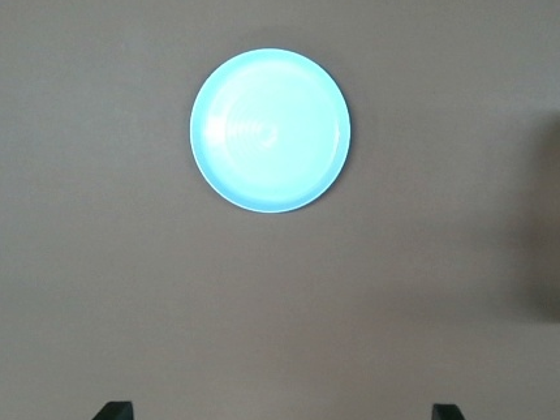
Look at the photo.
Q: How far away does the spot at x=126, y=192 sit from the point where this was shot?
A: 627 mm
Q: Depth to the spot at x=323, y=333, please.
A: 621 mm
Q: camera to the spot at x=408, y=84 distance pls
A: 587 mm
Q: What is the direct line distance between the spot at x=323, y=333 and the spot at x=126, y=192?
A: 296 mm
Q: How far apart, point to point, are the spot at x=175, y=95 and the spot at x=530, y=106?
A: 417 mm
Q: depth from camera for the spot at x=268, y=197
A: 605 mm
